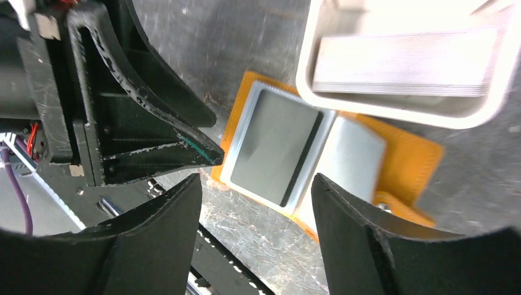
* **the white tray near 456,113 camera distance:** 5 in
* **side shift to align with the white tray near 456,113:** 4 in right
